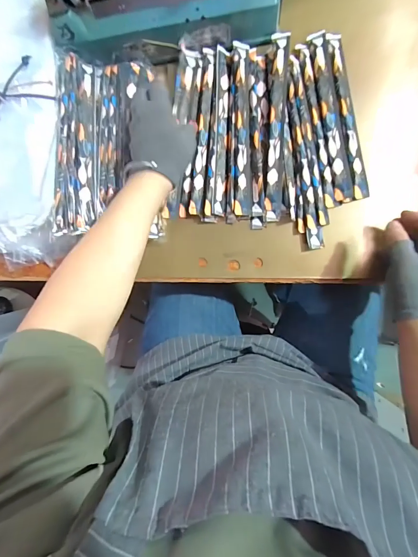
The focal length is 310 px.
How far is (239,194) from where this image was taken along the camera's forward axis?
16.97 inches

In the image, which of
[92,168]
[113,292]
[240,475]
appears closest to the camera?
[240,475]

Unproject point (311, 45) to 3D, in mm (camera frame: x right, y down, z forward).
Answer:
(145, -330, 436)

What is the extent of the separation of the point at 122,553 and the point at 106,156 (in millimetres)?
410

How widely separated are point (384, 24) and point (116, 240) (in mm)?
574

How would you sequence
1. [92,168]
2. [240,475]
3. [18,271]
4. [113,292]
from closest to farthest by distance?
[240,475], [113,292], [92,168], [18,271]

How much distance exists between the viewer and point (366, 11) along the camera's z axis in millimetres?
512

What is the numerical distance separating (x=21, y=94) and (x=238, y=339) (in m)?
0.448

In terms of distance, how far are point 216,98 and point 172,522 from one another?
0.474 m

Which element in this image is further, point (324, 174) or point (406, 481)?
point (324, 174)

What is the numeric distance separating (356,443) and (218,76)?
1.546 feet

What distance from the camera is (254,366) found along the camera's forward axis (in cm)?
41.1

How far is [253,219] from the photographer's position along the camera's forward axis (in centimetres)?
44.6

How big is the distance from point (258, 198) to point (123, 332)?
67.9 cm

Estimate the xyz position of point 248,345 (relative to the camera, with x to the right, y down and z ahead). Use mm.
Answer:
(58, 98, 451)

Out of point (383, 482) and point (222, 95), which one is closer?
point (383, 482)

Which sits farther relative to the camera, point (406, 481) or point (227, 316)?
point (227, 316)

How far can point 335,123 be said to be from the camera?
428 millimetres

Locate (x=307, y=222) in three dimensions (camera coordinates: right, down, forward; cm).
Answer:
(13.8, -7.9, 43.1)

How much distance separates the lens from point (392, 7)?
0.490m

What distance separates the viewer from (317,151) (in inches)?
17.17

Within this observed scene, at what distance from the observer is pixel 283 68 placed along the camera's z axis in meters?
0.418

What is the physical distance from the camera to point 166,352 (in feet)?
1.577
